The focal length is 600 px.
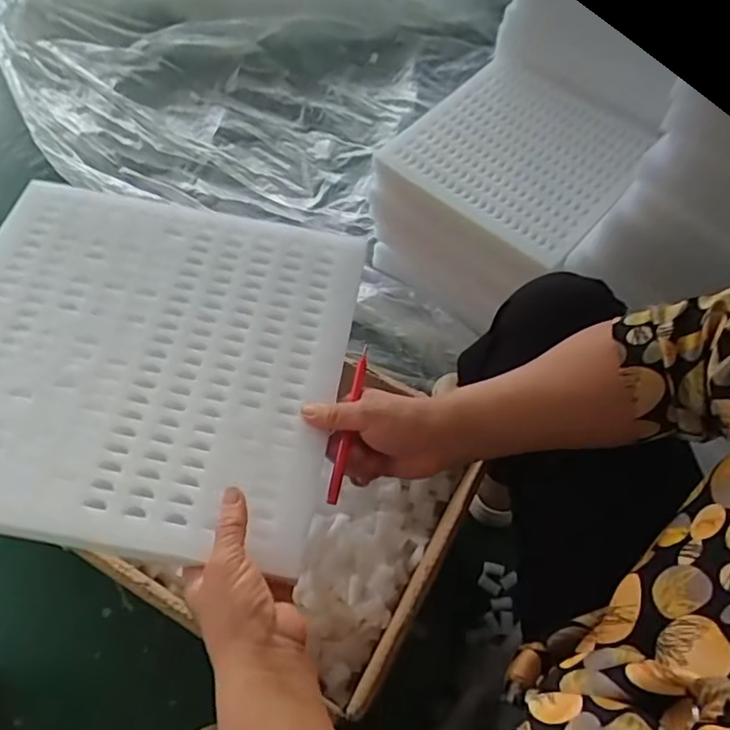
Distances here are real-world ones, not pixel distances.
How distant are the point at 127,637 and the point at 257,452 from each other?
21.46 inches

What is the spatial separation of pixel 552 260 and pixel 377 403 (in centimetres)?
47.1

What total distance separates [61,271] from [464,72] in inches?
48.21

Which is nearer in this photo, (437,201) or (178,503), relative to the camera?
(178,503)

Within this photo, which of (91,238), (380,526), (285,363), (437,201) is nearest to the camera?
(285,363)

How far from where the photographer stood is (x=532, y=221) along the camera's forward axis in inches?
34.05

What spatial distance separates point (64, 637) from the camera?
2.757 ft

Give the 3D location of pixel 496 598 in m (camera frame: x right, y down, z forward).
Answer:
(0.190, 0.337, 0.861)

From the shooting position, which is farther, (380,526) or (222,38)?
(222,38)

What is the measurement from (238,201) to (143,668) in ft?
2.891

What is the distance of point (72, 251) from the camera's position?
0.564m

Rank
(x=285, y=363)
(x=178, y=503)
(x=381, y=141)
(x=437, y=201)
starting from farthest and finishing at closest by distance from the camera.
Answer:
(x=381, y=141)
(x=437, y=201)
(x=285, y=363)
(x=178, y=503)

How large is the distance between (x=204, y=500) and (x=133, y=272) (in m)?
0.240

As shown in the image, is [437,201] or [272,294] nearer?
[272,294]

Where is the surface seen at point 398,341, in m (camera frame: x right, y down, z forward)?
(0.058, -0.040, 1.034)

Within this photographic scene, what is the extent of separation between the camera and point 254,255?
1.907 ft

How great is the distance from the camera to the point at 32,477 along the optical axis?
0.444 meters

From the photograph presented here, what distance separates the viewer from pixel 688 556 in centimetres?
32.0

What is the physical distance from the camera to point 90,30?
1706 mm

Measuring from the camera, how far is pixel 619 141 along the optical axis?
897mm

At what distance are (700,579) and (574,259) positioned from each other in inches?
21.65

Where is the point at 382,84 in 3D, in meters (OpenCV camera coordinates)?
(0.044, -0.707, 1.505)

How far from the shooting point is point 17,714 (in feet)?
2.600
